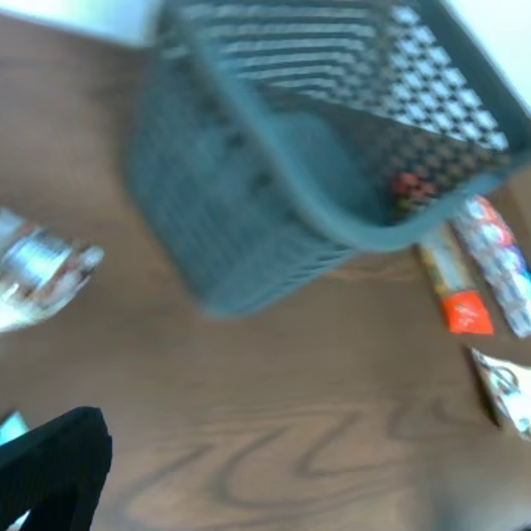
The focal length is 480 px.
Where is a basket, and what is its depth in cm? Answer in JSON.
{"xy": [317, 96], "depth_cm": 72.2}
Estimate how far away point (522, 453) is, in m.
0.733
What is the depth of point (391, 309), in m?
0.708
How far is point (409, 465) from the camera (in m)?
0.602
